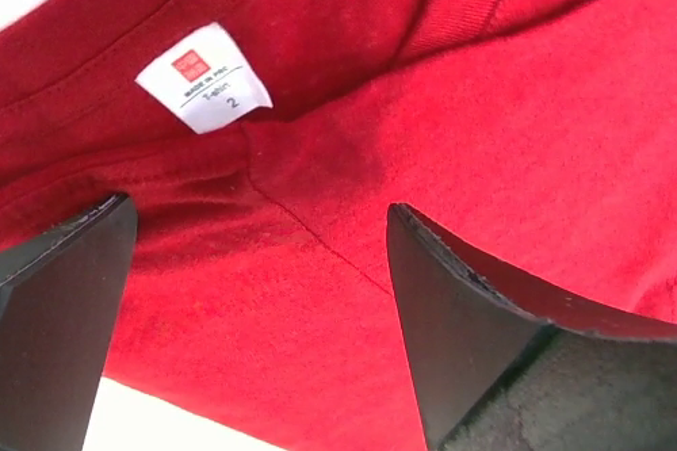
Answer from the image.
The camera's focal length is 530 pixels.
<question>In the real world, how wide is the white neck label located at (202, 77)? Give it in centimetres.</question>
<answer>2.3 centimetres.</answer>
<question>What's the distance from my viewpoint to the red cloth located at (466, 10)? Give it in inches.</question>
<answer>5.4 inches.</answer>
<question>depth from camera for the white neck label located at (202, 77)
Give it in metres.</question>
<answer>0.129 metres.</answer>
